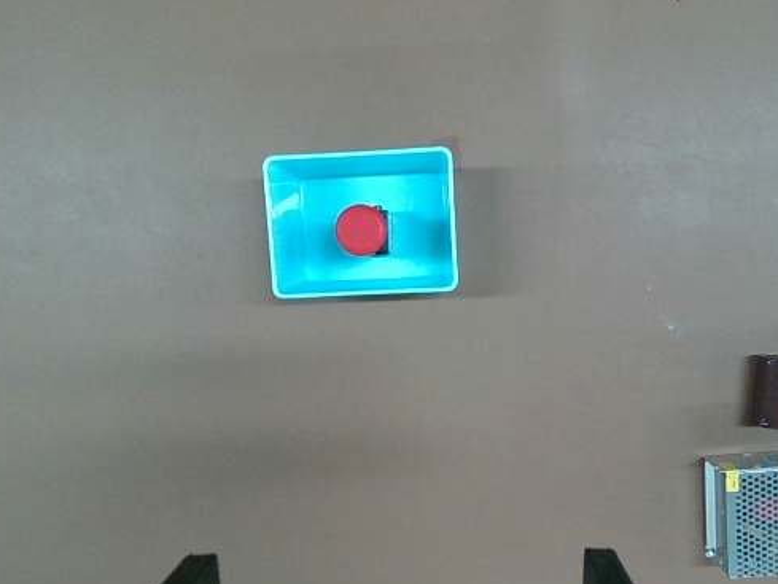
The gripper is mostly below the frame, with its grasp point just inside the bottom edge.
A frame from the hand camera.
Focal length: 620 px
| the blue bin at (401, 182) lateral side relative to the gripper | Left |
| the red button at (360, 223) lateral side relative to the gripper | Left |
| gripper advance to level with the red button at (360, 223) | 308 millimeters |
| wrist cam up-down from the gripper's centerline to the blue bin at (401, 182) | 159 millimeters up |
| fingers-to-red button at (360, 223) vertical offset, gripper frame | 117 millimeters up |
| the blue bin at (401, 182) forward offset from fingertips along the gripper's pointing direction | 384 millimeters |
